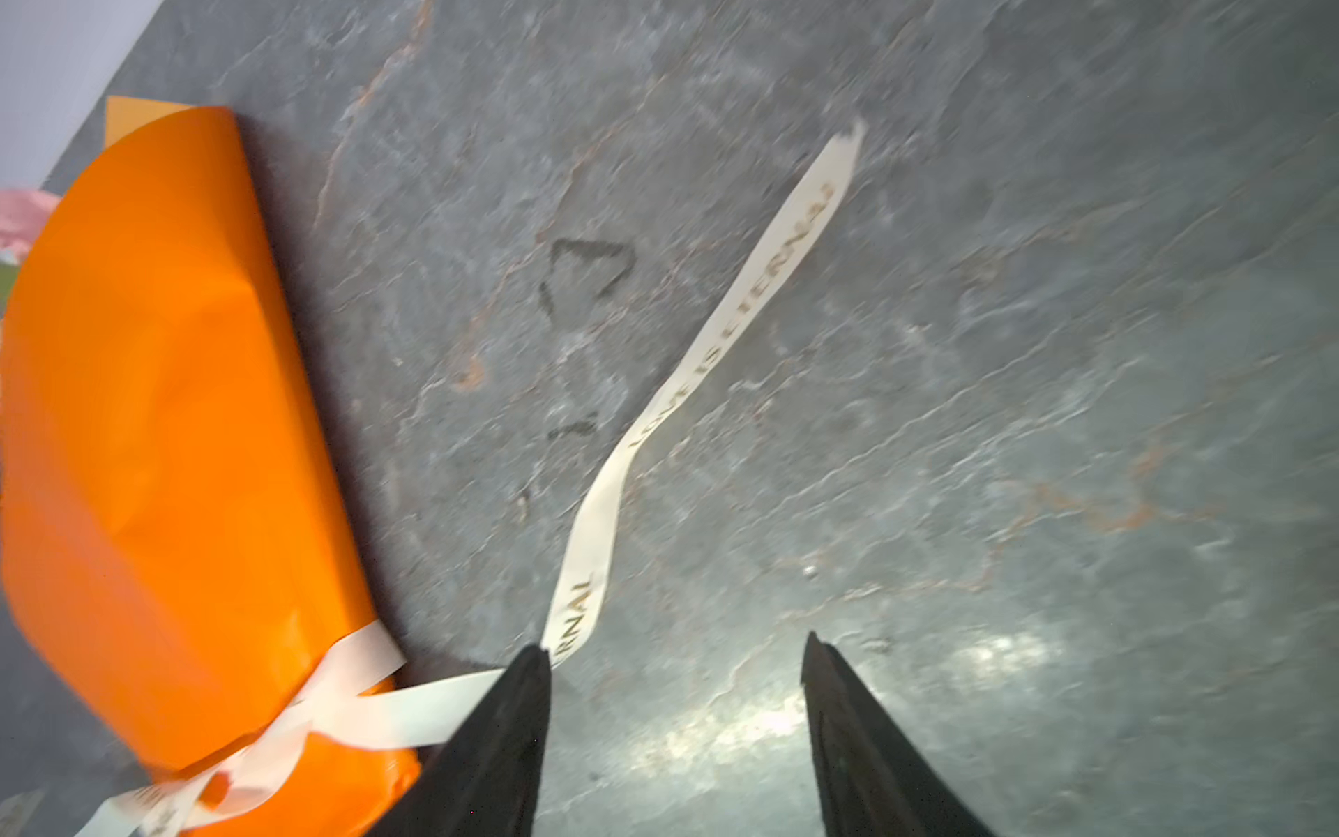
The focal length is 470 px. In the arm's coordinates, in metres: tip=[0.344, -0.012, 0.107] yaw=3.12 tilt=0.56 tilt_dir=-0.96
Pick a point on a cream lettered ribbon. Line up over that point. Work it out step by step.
Cream lettered ribbon: at (415, 716)
Spot straight below the gripper: (755, 533)
Gap right in the image ≈ -0.170 m
Gap up in the image ≈ -0.102 m
Image right, in the arm's axes = (cos(yaw), sin(yaw)) = (cos(3.12), sin(3.12)) = (-1.000, 0.022)
Image up, in the arm's axes = (-sin(yaw), cos(yaw)) = (-0.022, -1.000)
Move = gap right × image right + gap up × image up = -0.170 × (-1.000, 0.022) + (-0.102) × (-0.022, -1.000) = (0.172, 0.098) m
Target = tip + move = (0.344, -0.012) + (0.172, 0.098) = (0.516, 0.086) m
Length of the move = √(0.172² + 0.098²) = 0.198 m
Lined up already (within 0.02 m)? 0.198 ≥ 0.02, so no
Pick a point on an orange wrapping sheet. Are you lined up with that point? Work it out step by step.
Orange wrapping sheet: at (183, 573)
Spot straight below the gripper: (755, 533)
Gap right in the image ≈ -0.292 m
Gap up in the image ≈ -0.037 m
Image right, in the arm's axes = (cos(yaw), sin(yaw)) = (cos(3.12), sin(3.12)) = (-1.000, 0.022)
Image up, in the arm's axes = (-sin(yaw), cos(yaw)) = (-0.022, -1.000)
Move = gap right × image right + gap up × image up = -0.292 × (-1.000, 0.022) + (-0.037) × (-0.022, -1.000) = (0.293, 0.031) m
Target = tip + move = (0.344, -0.012) + (0.293, 0.031) = (0.637, 0.019) m
Length of the move = √(0.293² + 0.031²) = 0.295 m
Lined up (within 0.02 m)? 0.295 ≥ 0.02, so no
